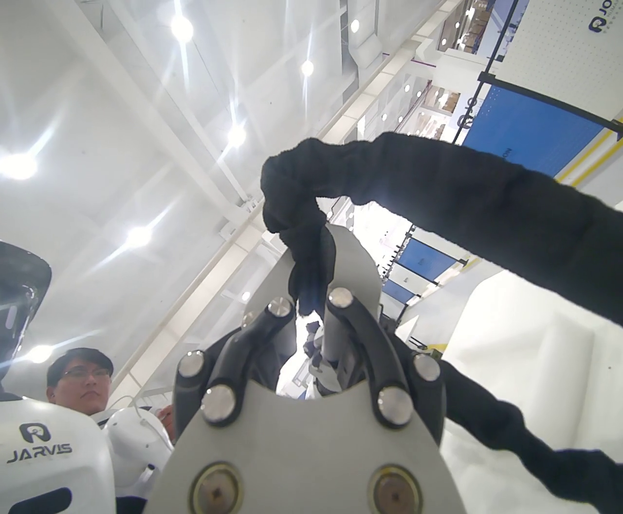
Query: Give me the depth of the spot at pixel column 548, row 45.
1: 8.3 feet 2: 4.6 feet
Result: 2
Query: Quick sanity check: the spot at pixel column 517, row 387 more than 0.62 feet out from the camera?
1: No 2: Yes
Result: 2
Query: The spot at pixel column 143, row 357 or the spot at pixel column 517, row 47: which one is farther away from the camera?
1: the spot at pixel column 517, row 47 2: the spot at pixel column 143, row 357
Result: 2
Query: Where along the depth axis is the spot at pixel column 500, row 143, counting from the camera?
1: 19.2 feet 2: 6.9 feet 3: 11.5 feet 4: 32.0 feet
Result: 2
